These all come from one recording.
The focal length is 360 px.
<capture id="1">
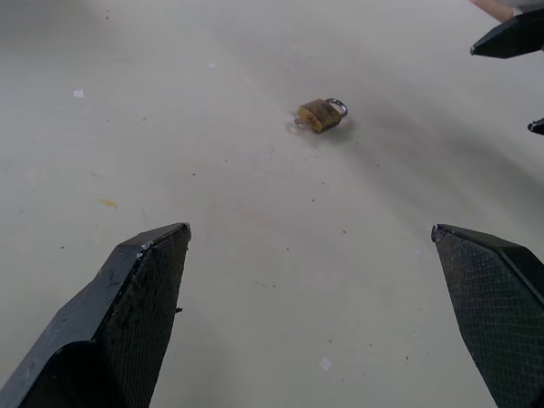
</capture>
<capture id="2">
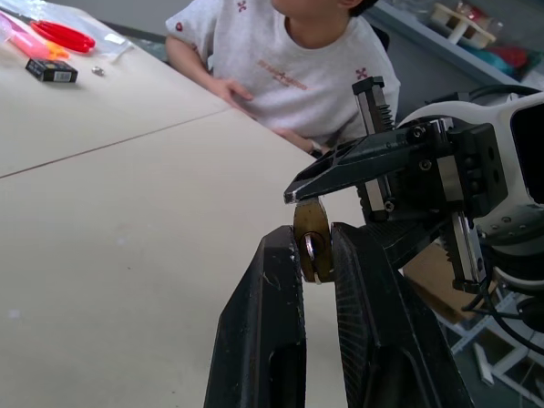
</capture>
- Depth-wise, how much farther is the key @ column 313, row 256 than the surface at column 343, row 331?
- About 0.023 metres further away.
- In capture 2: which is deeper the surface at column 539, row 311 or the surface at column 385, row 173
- The surface at column 539, row 311 is further.
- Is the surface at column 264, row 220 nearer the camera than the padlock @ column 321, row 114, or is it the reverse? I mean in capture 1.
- Going with the surface at column 264, row 220.
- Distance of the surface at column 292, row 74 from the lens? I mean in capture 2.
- It's about 0.822 metres away.
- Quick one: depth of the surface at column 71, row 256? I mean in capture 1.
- The depth is 0.147 metres.
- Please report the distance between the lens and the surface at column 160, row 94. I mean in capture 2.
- Somewhere near 0.570 metres.
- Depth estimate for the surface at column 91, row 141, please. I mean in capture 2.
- The depth is 0.369 metres.
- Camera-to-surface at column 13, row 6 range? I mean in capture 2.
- The depth is 0.532 metres.
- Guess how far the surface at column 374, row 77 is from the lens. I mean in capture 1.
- Approximately 0.324 metres.
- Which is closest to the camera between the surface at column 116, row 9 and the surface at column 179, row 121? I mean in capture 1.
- The surface at column 179, row 121 is nearer.
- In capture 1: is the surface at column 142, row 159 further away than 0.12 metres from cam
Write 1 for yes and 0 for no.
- 1
